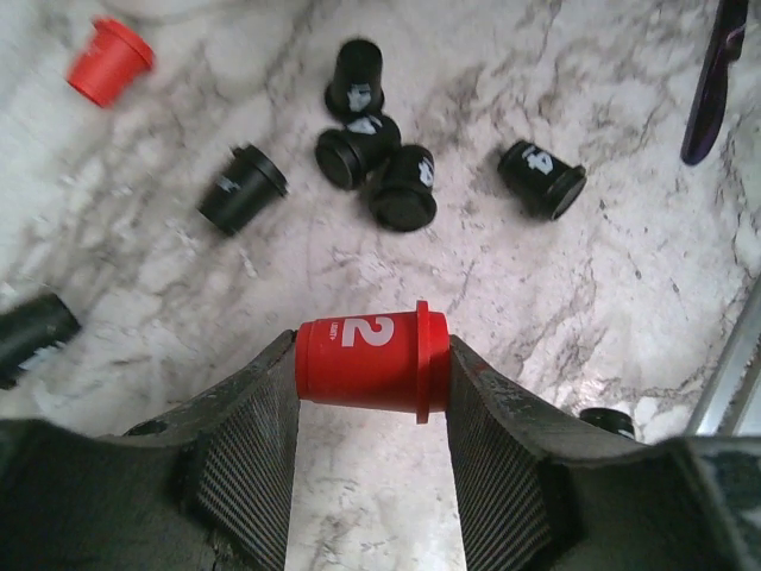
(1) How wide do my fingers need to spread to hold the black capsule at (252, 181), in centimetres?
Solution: About 2.7 centimetres, judging by the image.
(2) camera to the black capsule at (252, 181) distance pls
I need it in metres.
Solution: I'd estimate 0.235 metres.
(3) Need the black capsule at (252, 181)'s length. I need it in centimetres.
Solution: I'd put the black capsule at (252, 181) at 4.3 centimetres.
